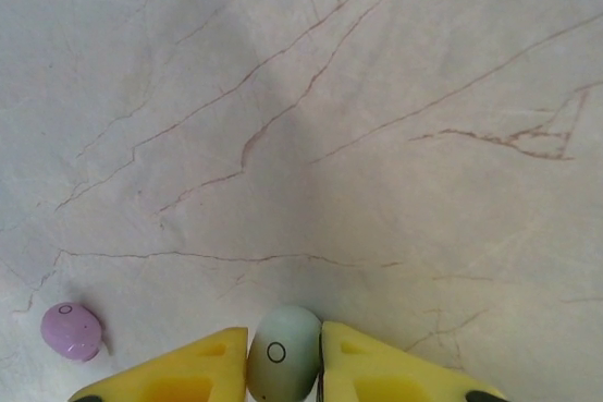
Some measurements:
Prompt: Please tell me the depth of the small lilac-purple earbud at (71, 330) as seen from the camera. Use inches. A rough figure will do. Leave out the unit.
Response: 6

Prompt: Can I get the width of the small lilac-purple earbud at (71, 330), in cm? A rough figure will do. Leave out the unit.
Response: 2

